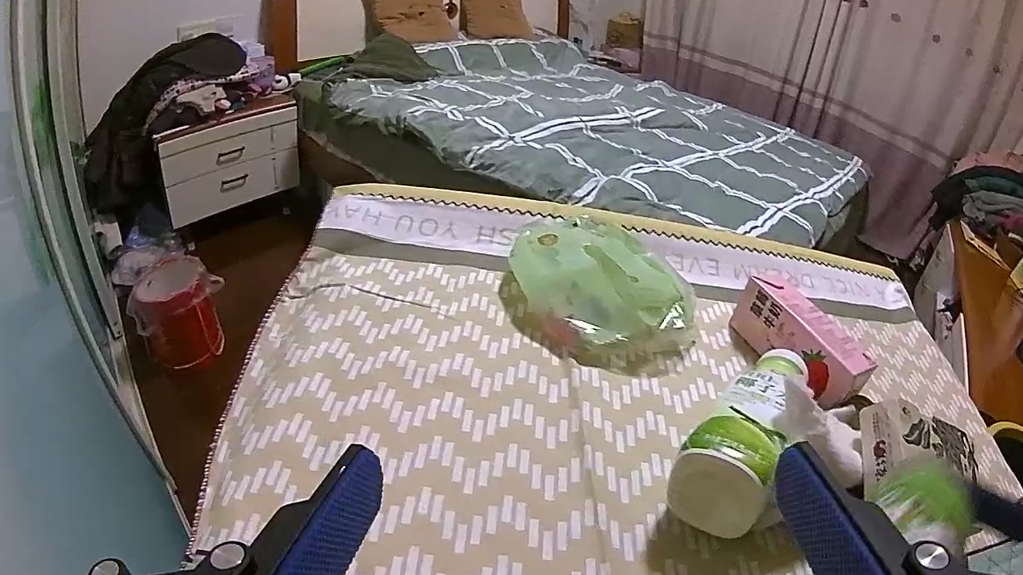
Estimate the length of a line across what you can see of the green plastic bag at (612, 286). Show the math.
Physical span ~ 13.1 cm
Opposite edges: (520, 289), (687, 284)
Span in pixels = sqrt((687 - 520)**2 + (289 - 284)**2) = 167 px
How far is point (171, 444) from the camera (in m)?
0.915
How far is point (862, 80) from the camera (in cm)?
241.3
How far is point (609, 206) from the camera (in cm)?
99.7
